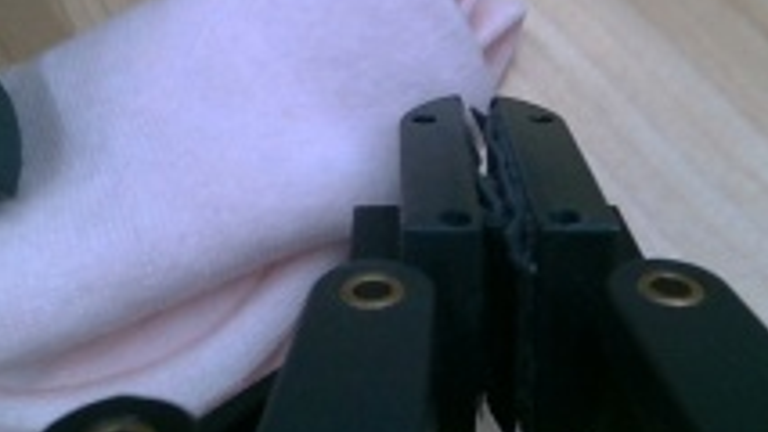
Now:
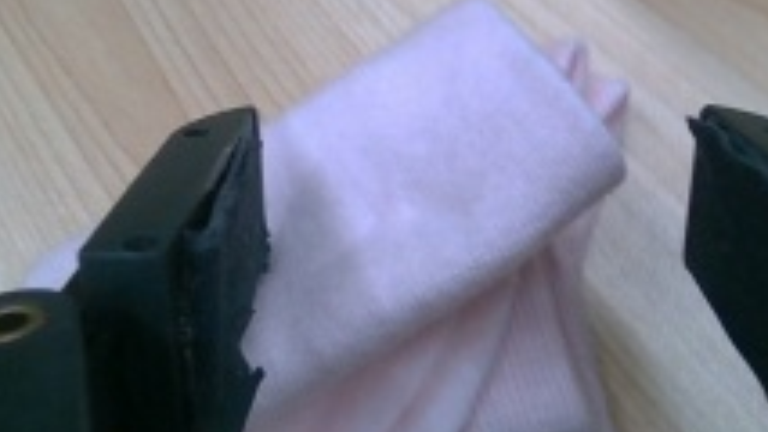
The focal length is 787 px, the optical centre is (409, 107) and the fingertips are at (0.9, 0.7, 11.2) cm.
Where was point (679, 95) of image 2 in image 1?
[574, 21]
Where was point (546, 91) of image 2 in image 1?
[433, 6]
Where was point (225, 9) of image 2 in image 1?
out of view
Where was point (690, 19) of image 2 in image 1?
out of view
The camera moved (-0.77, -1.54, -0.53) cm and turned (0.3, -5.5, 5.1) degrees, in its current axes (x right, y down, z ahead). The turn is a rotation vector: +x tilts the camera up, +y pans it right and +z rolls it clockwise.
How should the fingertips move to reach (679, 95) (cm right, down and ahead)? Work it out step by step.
Match in image 1: (574, 21)
Lens distortion: small
Corrected for the turn = (574, 21) rotated by (-0.3, 5.5, -5.1) degrees = (646, 5)
Disparity in y = 5 - 95 = -90 px
Pixels from centre = 5 - 107 = -102 px
Depth = (focal length * move down - pixels from centre * move ahead) / disparity = (787 * (-1.54) - (-102) * (-0.53)) / (-90) = (-1211.98 - 54.06) / (-90) = -1266.04 / (-90) = 14.1 cm
Right of the camera = (x - centre x) * depth / focal length = (679 - 409) * 14.1 / 787 = 4.8 cm
Down from the camera = (y - centre y) * depth / focal length = (95 - 107) * 14.1 / 787 = -0.2 cm
Offset = (right, down, depth) - fingertips = (4.8, -0.2, 14.1) - (0.9, 0.7, 11.2) = (3.9, -0.9, 2.9) cm
Between the fingers? no
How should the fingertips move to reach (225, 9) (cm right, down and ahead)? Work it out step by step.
Match in image 1: out of view, so can't triangulate
Depth ≈ 15.6 cm
Right of the camera = (x - centre x) * depth / focal length = (225 - 409) * 15.6 / 787 = -3.6 cm
Down from the camera = (y - centre y) * depth / focal length = (9 - 107) * 15.6 / 787 = -1.9 cm
Offset = (right, down, depth) - fingertips = (-3.6, -1.9, 15.6) - (0.9, 0.7, 11.2) = (-4.5, -2.6, 4.4) cm
Between the fingers? no
